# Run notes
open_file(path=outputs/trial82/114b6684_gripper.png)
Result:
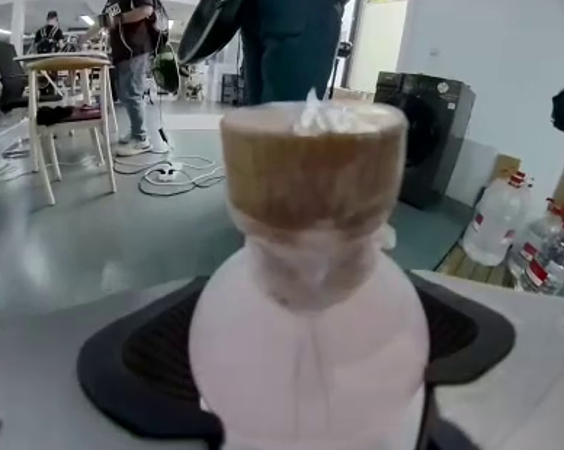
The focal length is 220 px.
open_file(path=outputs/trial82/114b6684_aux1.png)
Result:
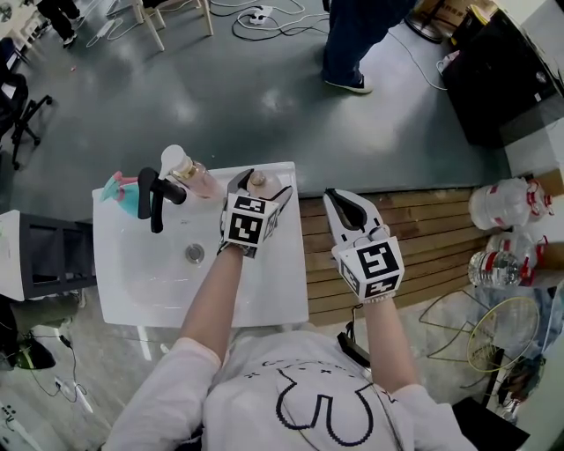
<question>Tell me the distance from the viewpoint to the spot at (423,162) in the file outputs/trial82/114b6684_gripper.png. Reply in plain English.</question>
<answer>Roughly 1.18 m.</answer>
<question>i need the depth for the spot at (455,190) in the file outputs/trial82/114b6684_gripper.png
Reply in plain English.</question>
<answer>1.46 m from the camera.</answer>
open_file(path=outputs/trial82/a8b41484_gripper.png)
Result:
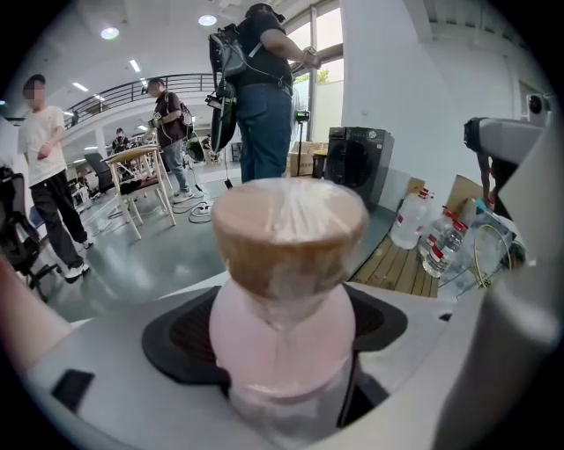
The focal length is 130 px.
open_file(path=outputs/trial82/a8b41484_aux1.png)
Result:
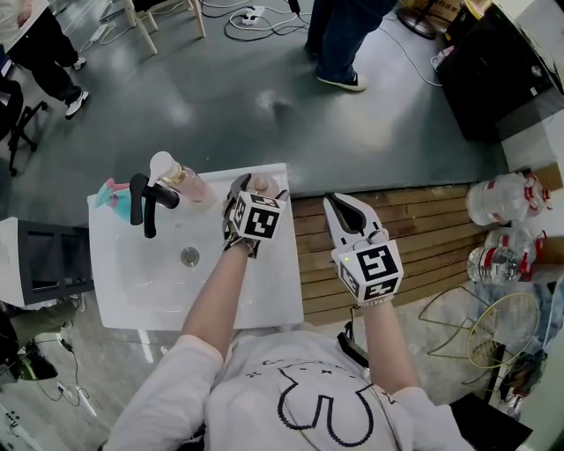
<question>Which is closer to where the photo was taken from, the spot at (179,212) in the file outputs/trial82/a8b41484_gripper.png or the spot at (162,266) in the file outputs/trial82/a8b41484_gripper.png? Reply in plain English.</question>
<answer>It's the spot at (162,266) in the file outputs/trial82/a8b41484_gripper.png.</answer>
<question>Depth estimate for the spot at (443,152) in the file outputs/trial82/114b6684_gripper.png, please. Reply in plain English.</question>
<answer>The depth is 1.06 m.</answer>
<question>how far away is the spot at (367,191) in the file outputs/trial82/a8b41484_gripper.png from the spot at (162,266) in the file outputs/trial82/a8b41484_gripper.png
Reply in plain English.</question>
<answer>~1.84 m</answer>
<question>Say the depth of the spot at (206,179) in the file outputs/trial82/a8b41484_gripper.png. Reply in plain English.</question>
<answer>Maybe 2.44 m.</answer>
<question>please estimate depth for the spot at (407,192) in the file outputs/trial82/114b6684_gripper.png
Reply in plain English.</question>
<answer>1.36 m from the camera.</answer>
